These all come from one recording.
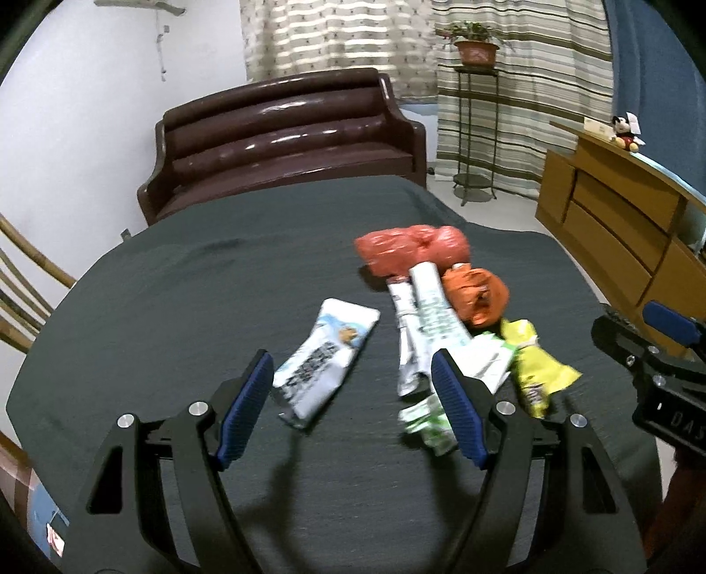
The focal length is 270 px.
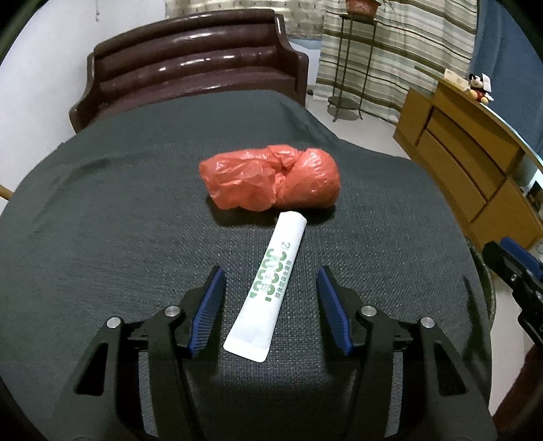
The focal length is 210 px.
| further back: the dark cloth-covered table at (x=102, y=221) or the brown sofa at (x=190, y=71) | The brown sofa. |
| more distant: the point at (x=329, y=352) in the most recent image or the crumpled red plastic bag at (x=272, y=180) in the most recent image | The crumpled red plastic bag at (x=272, y=180) in the most recent image. |
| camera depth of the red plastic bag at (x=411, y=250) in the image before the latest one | 217 mm. |
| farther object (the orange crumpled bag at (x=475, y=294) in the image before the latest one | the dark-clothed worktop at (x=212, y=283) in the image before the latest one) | The dark-clothed worktop. |
